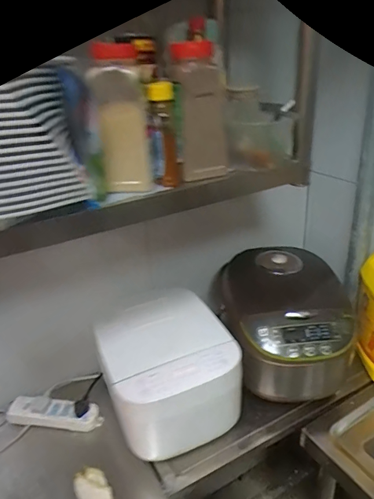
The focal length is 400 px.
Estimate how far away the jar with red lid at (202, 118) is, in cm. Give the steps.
Opposite edges: (193, 39), (209, 178)
Real size ≈ 22.5 cm
Apparent size = √((209 − 193)² + (178 − 39)²) = 140 px
Depth = focal length × real size ÷ apparent size = 400 × 22.5 ÷ 140 = 64.3 cm
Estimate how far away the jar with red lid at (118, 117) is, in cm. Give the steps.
Opposite edges: (106, 42), (135, 192)
Real size ≈ 22.3 cm
Apparent size = √((135 − 106)² + (192 − 42)²) = 153 px
Depth = focal length × real size ÷ apparent size = 400 × 22.3 ÷ 153 = 58.3 cm
